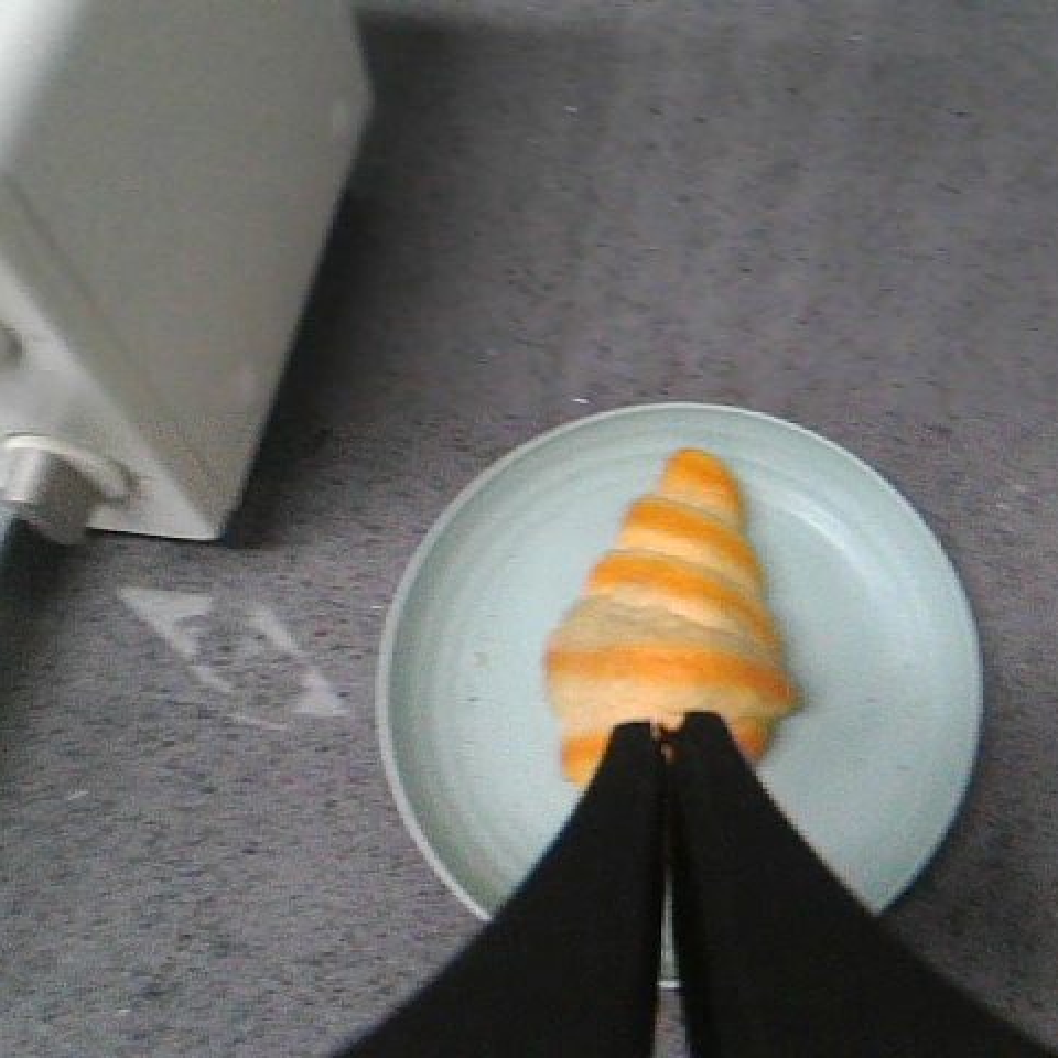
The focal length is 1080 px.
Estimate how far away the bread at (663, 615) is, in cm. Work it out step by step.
Real span ≈ 7.4 cm
Edges: (550, 640), (764, 594)
Span in pixels = √((764 - 550)² + (640 - 594)²) = 219 px
Depth = focal length × real span / span in pixels = 1080 × 7.4 / 219 = 36.5 cm
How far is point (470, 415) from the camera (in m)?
0.43
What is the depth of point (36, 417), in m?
0.29
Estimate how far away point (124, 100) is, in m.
0.27
